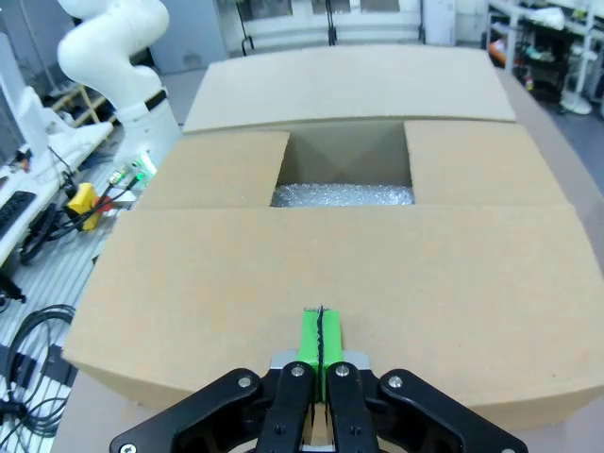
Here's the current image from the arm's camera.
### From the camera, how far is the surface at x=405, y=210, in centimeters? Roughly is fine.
20 centimeters

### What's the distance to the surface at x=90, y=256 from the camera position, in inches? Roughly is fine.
24 inches

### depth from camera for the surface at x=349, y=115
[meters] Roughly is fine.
0.31 meters

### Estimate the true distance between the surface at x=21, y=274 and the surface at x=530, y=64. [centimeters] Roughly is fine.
298 centimeters

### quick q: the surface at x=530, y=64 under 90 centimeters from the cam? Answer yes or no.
no

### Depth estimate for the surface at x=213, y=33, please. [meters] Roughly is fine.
3.09 meters

